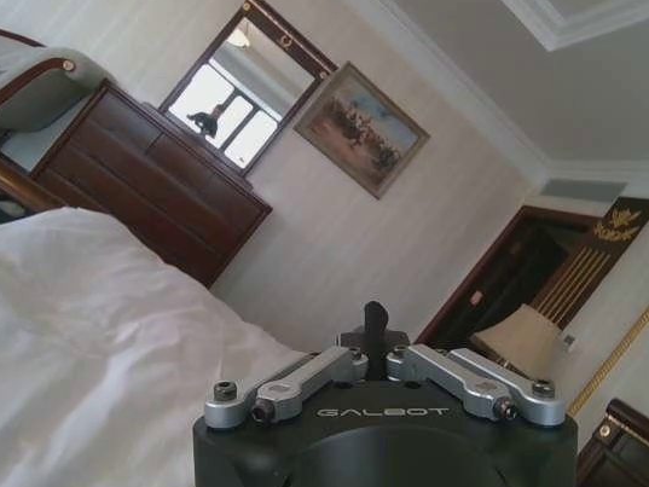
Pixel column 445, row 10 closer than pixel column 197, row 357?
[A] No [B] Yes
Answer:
[A] No
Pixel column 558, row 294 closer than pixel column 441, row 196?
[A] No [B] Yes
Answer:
[B] Yes
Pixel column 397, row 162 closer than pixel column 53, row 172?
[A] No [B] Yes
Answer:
[A] No
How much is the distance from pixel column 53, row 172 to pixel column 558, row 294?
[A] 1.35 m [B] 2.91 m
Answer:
[B] 2.91 m
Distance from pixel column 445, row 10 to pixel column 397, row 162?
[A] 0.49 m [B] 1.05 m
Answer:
[B] 1.05 m
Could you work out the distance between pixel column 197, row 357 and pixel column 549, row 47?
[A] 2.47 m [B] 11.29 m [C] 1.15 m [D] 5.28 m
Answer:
[A] 2.47 m
